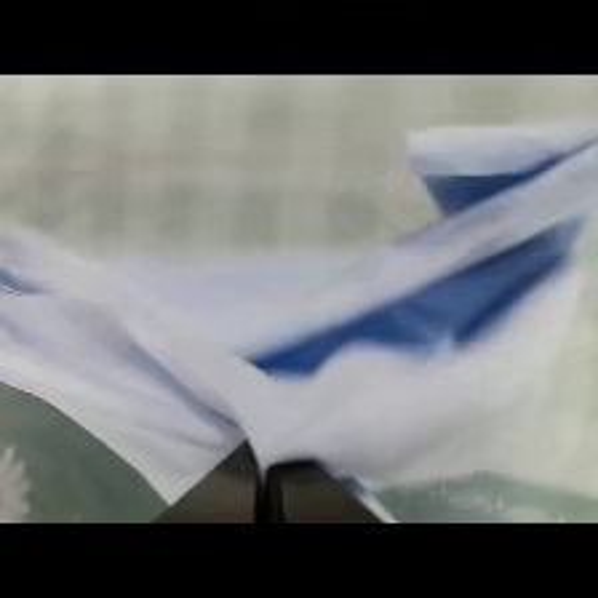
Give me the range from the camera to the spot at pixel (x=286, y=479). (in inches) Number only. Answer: 6.2
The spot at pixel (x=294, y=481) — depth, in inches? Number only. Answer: 6.1
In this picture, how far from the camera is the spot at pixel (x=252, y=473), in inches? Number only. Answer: 6.4
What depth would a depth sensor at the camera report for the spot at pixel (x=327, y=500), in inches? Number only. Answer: 5.6
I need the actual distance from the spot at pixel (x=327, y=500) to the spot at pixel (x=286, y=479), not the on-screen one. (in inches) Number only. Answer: 0.7
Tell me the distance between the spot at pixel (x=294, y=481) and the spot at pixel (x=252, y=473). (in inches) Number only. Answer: 0.5
